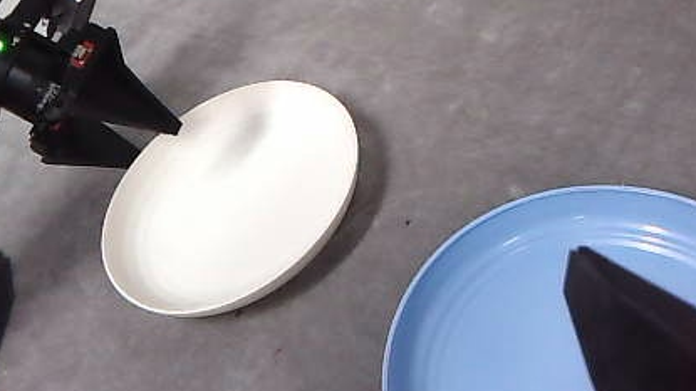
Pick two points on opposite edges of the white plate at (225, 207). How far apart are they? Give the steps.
Real span ≈ 19.6 cm
Edges: (119, 289), (346, 110)
Span in pixels = sqrt((346 - 119)^2 + (289 - 110)^2) = 289 px
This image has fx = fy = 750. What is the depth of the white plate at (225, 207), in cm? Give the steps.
Distance = focal length * real span / span in pixels = 750 * 19.6 / 289 = 50.9 cm
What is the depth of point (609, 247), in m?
0.398
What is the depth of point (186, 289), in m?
0.503
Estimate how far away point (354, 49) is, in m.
0.618
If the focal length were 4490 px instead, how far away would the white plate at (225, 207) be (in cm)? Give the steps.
Distance = focal length * real span / span in pixels = 4490 * 19.6 / 289 = 304.5 cm
